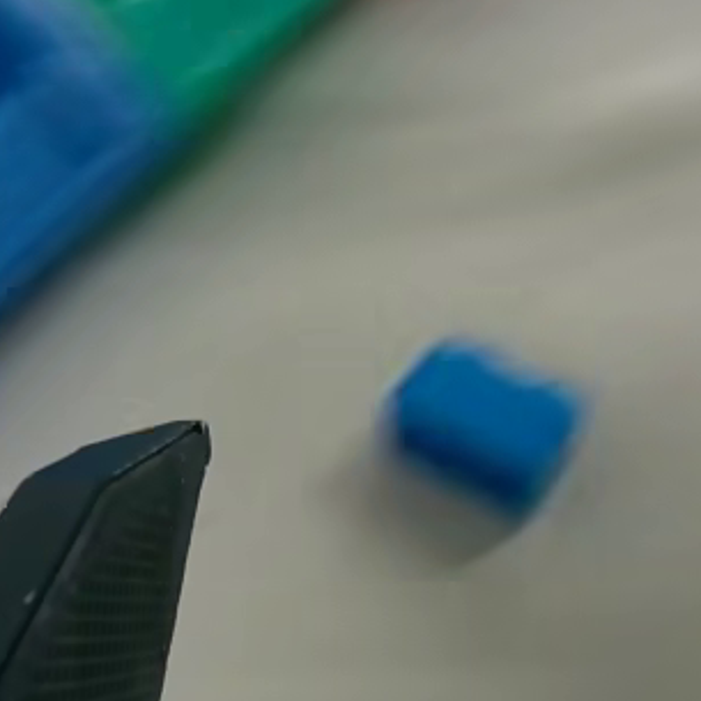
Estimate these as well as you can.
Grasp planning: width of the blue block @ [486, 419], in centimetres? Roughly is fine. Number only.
3

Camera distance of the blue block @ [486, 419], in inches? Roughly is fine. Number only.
7

